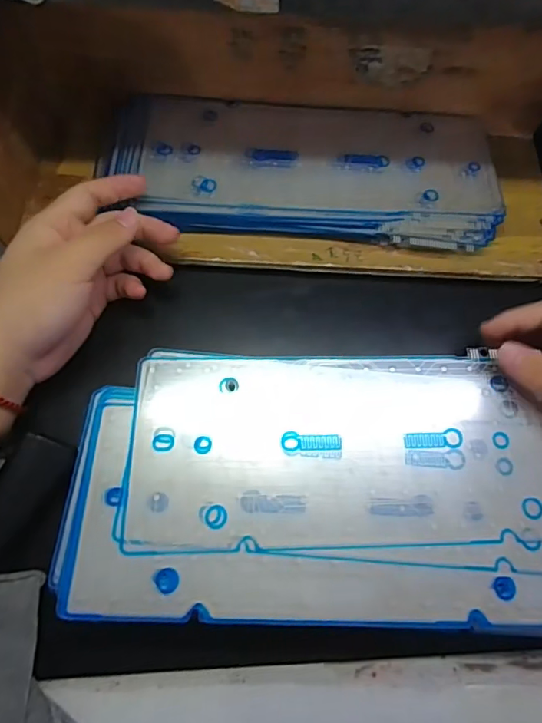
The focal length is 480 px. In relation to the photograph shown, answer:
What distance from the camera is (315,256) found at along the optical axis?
1.194ft

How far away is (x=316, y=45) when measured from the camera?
1.128 feet

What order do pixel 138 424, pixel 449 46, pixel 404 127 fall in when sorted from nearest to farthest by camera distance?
pixel 138 424, pixel 449 46, pixel 404 127

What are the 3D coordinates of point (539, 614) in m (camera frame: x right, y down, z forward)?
(0.145, 0.135, 0.266)

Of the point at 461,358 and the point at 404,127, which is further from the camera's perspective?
the point at 404,127

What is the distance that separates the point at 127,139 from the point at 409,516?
341mm

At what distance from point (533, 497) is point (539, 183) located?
0.270 m

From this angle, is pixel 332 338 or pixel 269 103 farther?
pixel 269 103

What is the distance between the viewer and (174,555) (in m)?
0.274

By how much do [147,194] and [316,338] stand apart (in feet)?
0.536

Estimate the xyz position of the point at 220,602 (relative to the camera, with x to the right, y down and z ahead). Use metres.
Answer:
(-0.025, 0.124, 0.267)

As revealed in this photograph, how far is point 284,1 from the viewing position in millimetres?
233

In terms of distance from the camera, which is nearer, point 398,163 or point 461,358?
point 461,358

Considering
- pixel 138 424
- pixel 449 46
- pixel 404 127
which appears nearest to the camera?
pixel 138 424

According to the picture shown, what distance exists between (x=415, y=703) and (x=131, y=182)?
1.213ft

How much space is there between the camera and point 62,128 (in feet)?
1.316

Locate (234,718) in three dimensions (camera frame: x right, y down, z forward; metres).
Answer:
(-0.019, 0.197, 0.290)

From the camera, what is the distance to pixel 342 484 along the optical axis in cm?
28.4

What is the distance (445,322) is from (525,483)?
0.129 metres

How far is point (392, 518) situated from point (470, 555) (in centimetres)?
4.6

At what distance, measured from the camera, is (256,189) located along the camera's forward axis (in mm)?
359

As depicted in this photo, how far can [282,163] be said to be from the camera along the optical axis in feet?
1.210

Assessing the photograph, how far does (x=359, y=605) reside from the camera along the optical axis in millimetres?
269
